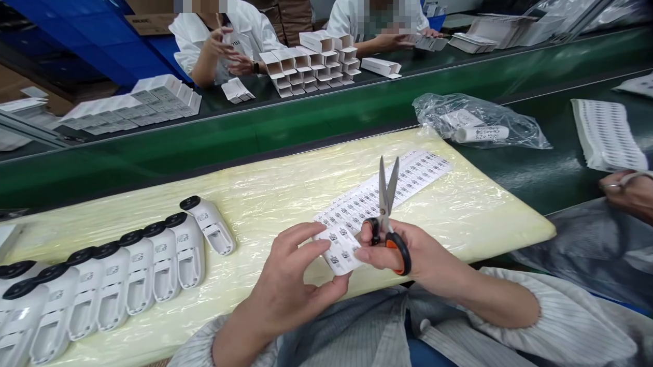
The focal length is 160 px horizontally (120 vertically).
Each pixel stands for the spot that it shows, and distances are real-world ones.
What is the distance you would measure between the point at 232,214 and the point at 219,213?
0.024 metres

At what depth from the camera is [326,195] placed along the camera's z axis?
1.044 feet

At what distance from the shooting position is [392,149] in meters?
0.361

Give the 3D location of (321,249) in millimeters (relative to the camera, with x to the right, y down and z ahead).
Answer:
(-4, 75, 141)

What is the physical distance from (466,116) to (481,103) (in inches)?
3.24

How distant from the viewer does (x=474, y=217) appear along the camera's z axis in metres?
0.267

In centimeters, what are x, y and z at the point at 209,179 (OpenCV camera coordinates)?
(-25.7, -1.3, 35.9)

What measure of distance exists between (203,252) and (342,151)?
36.3cm

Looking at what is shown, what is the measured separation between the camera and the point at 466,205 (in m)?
0.278

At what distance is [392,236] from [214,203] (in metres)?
0.339

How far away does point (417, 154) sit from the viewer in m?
0.341

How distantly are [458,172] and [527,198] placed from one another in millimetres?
129

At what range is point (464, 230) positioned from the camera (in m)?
0.258

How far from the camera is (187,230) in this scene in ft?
0.927

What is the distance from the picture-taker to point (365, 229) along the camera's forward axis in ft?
0.636

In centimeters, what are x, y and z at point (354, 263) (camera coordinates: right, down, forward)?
(3.1, 11.5, 17.7)

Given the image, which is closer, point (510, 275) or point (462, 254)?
point (510, 275)

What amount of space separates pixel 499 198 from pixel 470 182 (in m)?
0.055

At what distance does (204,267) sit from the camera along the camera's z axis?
26.3cm
